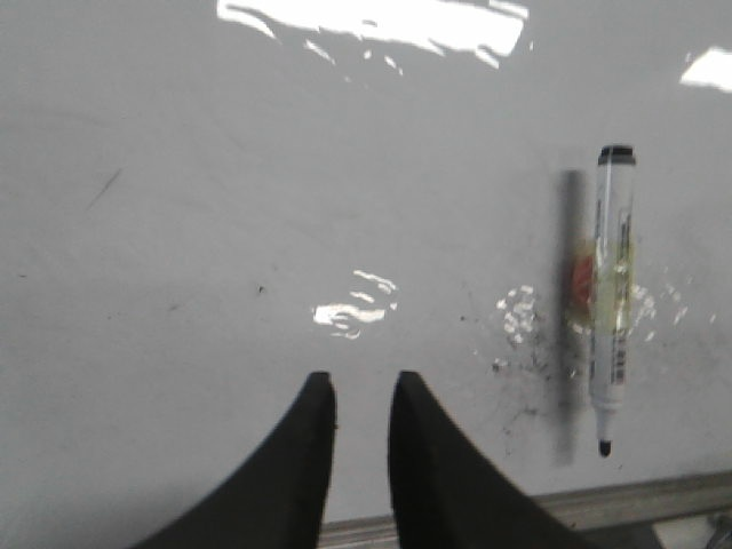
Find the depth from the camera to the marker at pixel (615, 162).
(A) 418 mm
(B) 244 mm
(B) 244 mm
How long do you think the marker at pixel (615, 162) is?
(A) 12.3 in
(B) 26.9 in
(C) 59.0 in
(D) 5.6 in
(D) 5.6 in
